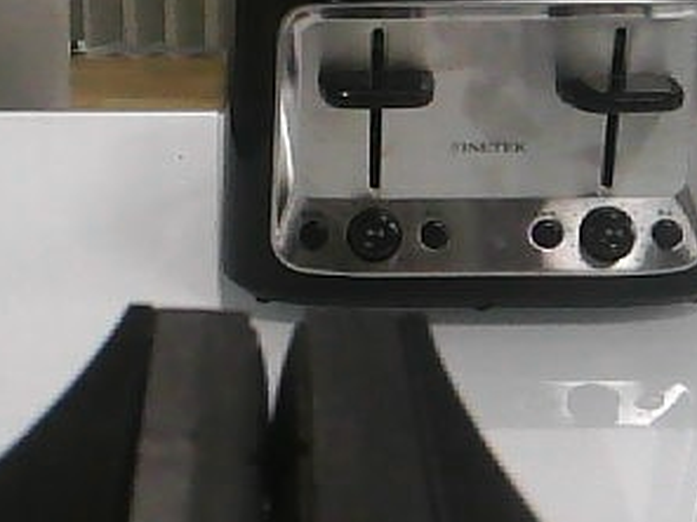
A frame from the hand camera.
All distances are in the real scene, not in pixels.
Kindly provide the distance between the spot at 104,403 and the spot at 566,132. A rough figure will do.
About 50 cm.

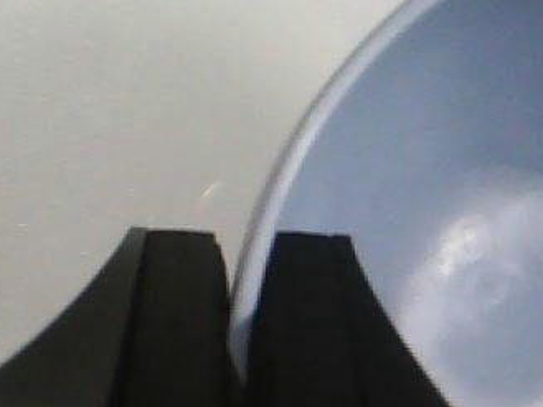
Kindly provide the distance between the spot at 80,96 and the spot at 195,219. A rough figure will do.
About 6 cm.

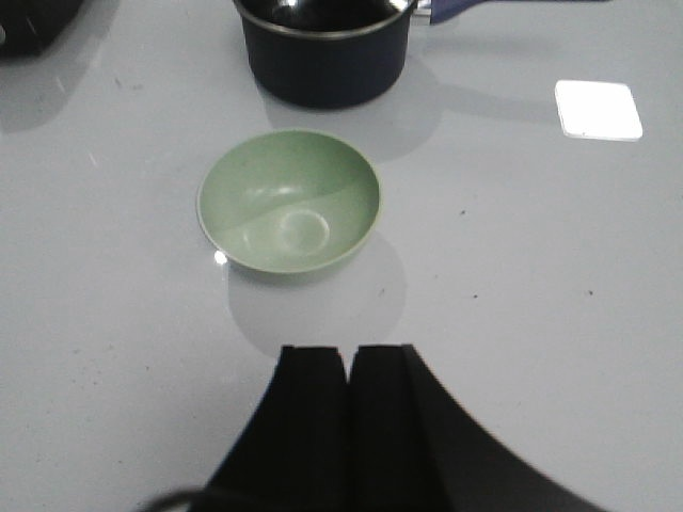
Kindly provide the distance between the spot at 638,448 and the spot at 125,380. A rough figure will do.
About 35 cm.

